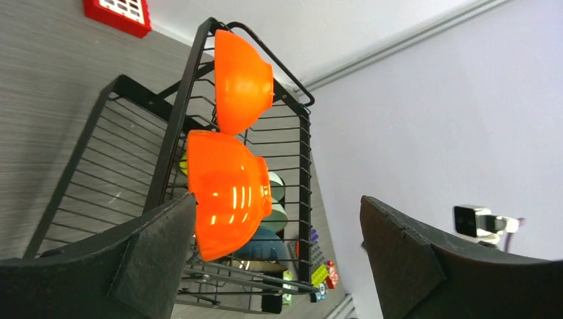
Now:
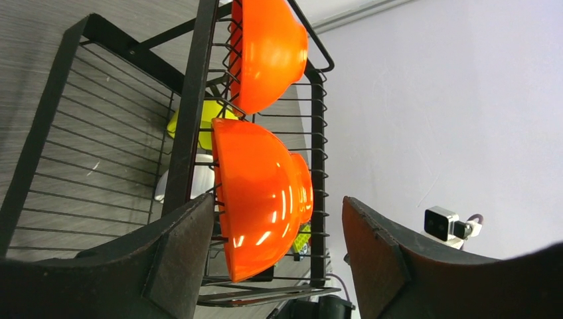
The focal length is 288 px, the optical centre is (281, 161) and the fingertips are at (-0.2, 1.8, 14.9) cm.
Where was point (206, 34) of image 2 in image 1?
[191, 72]
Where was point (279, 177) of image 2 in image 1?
[242, 176]
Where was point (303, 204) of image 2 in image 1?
[263, 198]
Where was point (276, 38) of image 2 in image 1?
[245, 73]
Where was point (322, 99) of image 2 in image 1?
[307, 128]
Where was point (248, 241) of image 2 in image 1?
[216, 221]
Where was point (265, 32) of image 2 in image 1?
[235, 69]
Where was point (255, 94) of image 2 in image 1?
[231, 117]
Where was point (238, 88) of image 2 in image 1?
[219, 114]
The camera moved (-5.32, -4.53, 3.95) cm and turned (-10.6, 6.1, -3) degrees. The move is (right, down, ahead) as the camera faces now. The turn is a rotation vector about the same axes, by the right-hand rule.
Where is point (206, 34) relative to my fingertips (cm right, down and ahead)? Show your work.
In image 1: (191, 72)
Lens distortion: small
Without the rotation = (191, 72) rotated by (10.6, -6.1, 3) degrees = (154, -2)
Shift in x = 154 - 206 = -52 px
Pixels from centre = 154 - 281 = -127 px
Depth = (focal length * move right - pixels from centre * move ahead) / shift = (288 * (-5.32) - (-127) * 3.95) / (-52) = (-1532.16 - (-501.65)) / (-52) = -1030.51 / (-52) = 19.8 cm
Right of the camera = (x - centre x) * depth / focal length = (206 - 281) * 19.8 / 288 = -5.2 cm
Down from the camera = (y - centre y) * depth / focal length = (34 - 161) * 19.8 / 288 = -8.7 cm
Offset = (right, down, depth) - fingertips = (-5.2, -8.7, 19.8) - (-0.2, 1.8, 14.9) = (-5.0, -10.5, 4.9) cm
Between the fingers? no
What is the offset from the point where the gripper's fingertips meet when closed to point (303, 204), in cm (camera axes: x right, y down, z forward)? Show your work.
In image 1: (263, 198)
Lens distortion: small
Without the rotation = (263, 198) rotated by (10.6, -6.1, 3) degrees = (231, 143)
Shift in x = 231 - 303 = -72 px
Pixels from centre = 231 - 281 = -50 px
Depth = (focal length * move right - pixels from centre * move ahead) / shift = (288 * (-5.32) - (-50) * 3.95) / (-72) = (-1532.16 - (-197.5)) / (-72) = -1334.66 / (-72) = 18.5 cm
Right of the camera = (x - centre x) * depth / focal length = (303 - 281) * 18.5 / 288 = 1.4 cm
Down from the camera = (y - centre y) * depth / focal length = (204 - 161) * 18.5 / 288 = 2.8 cm
Offset = (right, down, depth) - fingertips = (1.4, 2.8, 18.5) - (-0.2, 1.8, 14.9) = (1.6, 1.0, 3.6) cm
Between the fingers? no
